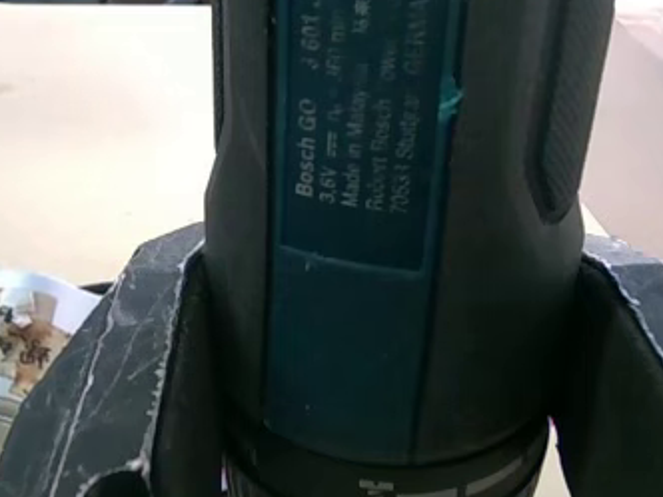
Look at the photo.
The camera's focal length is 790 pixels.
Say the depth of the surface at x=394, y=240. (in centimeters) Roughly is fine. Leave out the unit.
6
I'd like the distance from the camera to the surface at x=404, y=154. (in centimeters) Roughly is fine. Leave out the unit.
6
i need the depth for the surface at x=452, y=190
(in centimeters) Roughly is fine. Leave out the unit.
6
